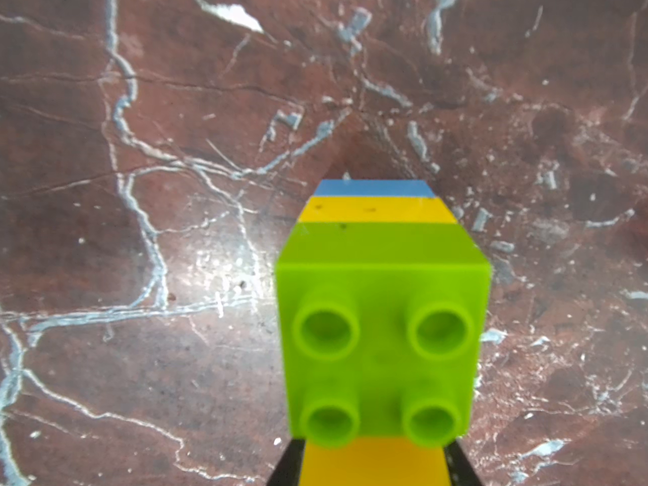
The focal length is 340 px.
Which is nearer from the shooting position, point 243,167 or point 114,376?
point 243,167

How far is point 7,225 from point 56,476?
101mm

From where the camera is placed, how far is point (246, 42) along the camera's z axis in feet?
0.304

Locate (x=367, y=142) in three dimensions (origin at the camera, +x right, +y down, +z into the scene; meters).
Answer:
(0.013, -0.027, 0.098)

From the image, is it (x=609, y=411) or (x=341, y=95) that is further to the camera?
(x=609, y=411)

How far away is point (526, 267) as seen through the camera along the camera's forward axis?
10.7 centimetres

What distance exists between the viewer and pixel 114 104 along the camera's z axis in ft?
0.332

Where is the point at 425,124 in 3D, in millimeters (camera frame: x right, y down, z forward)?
(29, -32, 95)

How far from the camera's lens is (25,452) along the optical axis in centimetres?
14.9

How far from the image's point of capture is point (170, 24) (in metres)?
0.093

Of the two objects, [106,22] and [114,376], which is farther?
[114,376]

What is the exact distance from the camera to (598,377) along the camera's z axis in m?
0.120

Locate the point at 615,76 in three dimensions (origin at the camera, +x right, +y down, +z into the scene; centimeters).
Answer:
(8.3, -4.4, 8.6)

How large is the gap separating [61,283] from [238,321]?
2.19 inches

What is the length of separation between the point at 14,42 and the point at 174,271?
6.6 centimetres

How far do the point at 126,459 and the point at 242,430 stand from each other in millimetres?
49

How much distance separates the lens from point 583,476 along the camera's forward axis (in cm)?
13.8

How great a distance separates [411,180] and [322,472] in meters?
0.074

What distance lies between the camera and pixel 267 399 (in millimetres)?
133

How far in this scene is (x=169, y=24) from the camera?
0.306ft

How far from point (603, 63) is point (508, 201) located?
0.043m
